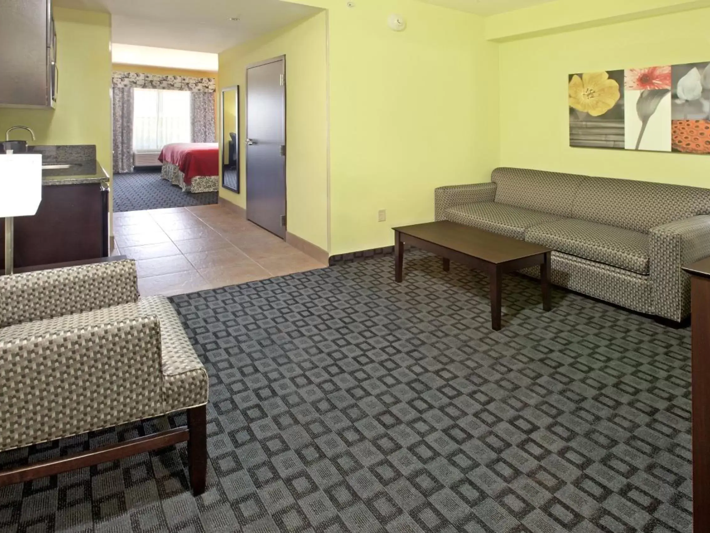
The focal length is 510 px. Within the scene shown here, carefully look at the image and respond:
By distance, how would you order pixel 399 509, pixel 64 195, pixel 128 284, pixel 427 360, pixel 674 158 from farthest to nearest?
pixel 674 158 → pixel 64 195 → pixel 427 360 → pixel 128 284 → pixel 399 509

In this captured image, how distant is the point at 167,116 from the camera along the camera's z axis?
11.9 meters

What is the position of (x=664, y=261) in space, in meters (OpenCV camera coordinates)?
(1.82, -0.03, 2.93)

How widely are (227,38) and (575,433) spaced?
5523 mm

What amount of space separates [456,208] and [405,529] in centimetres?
340

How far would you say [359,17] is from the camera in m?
4.26

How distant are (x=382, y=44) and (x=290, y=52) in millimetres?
974

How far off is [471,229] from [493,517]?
2.60 metres

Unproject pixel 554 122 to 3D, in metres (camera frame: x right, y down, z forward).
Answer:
(1.89, -1.36, 4.73)

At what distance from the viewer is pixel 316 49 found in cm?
436

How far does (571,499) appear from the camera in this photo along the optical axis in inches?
63.9

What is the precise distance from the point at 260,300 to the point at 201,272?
93cm

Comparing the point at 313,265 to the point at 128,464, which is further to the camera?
the point at 313,265

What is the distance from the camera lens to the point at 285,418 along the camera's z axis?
6.99ft

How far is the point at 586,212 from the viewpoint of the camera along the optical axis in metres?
4.13

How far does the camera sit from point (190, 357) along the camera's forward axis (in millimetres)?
1751

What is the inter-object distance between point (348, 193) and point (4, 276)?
288cm

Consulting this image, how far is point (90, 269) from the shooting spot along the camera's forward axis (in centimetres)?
214

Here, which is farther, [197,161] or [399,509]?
[197,161]

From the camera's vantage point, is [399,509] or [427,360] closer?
[399,509]

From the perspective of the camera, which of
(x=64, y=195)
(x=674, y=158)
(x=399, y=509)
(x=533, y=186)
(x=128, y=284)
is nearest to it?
(x=399, y=509)

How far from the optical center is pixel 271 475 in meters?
1.78

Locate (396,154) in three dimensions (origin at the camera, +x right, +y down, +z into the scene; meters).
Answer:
(0.38, -1.03, 4.68)
